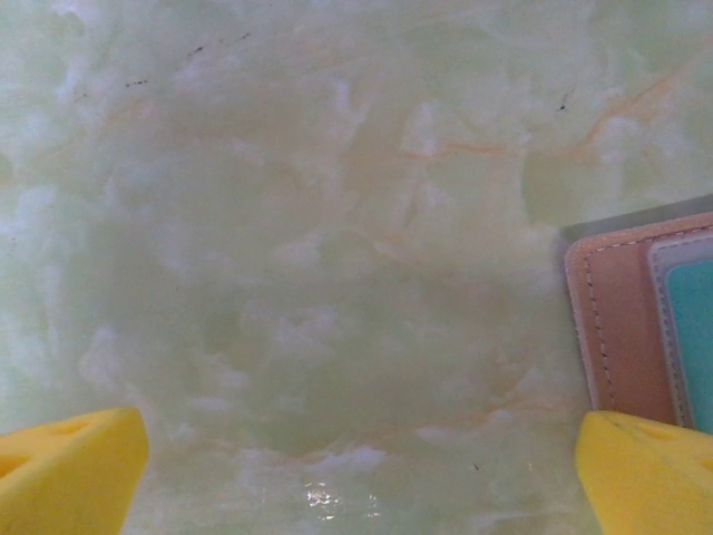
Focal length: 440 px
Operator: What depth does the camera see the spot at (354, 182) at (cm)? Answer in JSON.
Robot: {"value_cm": 9.8}
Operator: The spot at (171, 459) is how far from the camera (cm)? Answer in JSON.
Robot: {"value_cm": 10.4}
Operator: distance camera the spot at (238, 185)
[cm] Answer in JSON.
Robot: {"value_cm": 10.1}
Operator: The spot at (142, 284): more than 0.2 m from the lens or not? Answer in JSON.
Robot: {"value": false}
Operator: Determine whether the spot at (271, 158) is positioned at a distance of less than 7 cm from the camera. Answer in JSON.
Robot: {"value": false}
